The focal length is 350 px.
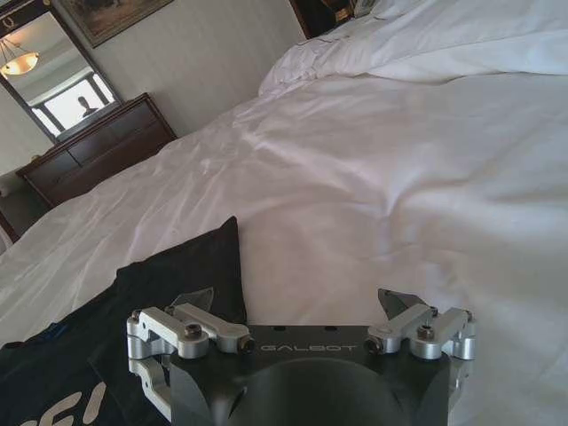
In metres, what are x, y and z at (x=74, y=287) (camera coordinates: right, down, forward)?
(-0.310, 0.108, 0.522)

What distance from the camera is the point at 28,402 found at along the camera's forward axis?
30.7cm

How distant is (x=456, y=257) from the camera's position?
0.218 meters

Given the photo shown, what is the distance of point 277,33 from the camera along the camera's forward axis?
3.249m

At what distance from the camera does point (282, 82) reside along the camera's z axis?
136.3cm

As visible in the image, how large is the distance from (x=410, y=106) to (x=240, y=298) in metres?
0.318

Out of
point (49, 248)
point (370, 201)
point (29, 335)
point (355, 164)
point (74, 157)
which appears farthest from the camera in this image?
point (74, 157)

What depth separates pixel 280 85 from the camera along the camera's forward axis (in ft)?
4.485

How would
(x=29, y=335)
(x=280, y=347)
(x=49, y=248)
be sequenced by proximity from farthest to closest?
(x=49, y=248), (x=29, y=335), (x=280, y=347)

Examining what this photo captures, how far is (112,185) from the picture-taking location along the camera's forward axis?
120.1 cm

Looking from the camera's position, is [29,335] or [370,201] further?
[29,335]

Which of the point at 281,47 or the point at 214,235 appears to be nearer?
the point at 214,235

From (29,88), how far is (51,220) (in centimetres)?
229.2

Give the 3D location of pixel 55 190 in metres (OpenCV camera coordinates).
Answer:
(-1.757, -0.199, 2.697)

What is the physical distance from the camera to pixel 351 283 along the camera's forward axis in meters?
0.248

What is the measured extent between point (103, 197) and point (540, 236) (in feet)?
3.620

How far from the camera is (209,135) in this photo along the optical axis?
1.135 meters

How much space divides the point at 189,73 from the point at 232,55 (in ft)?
1.423

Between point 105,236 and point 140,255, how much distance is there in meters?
0.207

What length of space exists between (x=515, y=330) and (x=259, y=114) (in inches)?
35.45

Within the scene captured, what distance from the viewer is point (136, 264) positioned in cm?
45.6

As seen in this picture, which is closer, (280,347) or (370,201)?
(280,347)

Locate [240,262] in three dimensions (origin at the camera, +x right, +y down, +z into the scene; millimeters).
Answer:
(-39, 46, 344)
